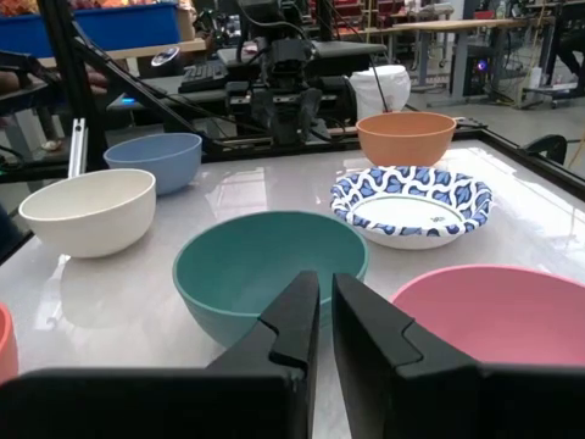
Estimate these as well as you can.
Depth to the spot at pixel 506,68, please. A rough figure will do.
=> 5302 millimetres.
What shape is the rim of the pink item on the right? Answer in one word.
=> Round
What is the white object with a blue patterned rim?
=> It is a shallow bowl or plate with a wide, decorated rim.
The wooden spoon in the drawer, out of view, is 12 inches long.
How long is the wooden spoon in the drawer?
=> 12 inches
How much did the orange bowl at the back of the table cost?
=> The photo doesn't show what the orange bowl cost, so I can't tell.
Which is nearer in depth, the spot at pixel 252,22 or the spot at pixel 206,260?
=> The spot at pixel 206,260.
